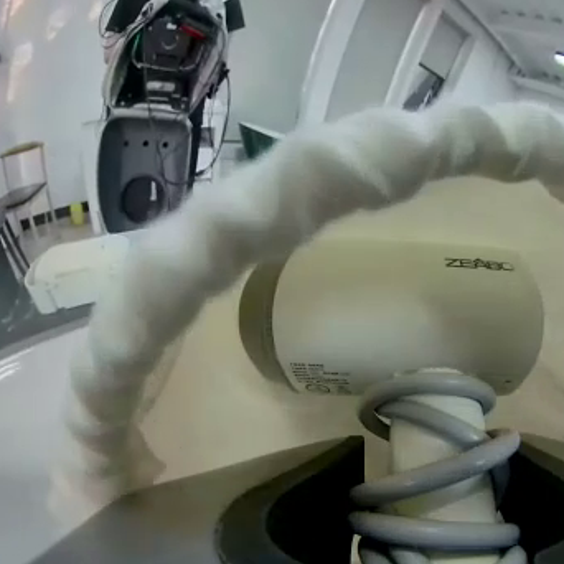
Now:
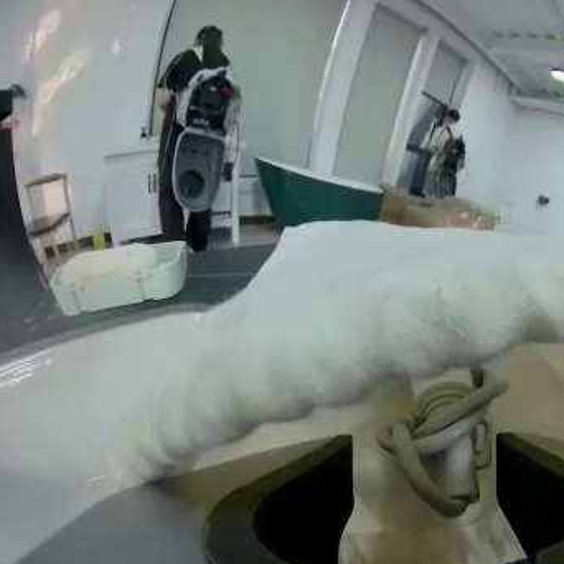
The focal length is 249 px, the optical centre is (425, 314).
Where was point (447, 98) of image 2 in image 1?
[445, 71]
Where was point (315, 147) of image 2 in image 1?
[304, 112]
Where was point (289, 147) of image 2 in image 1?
[276, 112]
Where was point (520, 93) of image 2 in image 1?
[520, 73]
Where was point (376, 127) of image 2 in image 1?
[368, 96]
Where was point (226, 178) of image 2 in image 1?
[208, 145]
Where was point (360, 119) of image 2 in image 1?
[352, 86]
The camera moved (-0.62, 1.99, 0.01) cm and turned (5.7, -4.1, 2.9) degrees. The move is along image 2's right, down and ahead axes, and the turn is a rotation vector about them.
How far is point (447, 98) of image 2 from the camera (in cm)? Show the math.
In image 1: (445, 71)
Lens distortion: too large to triangulate
Depth: about 287.5 cm
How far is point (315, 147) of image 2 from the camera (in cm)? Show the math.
In image 1: (304, 112)
Lens distortion: too large to triangulate
Depth: about 217.0 cm
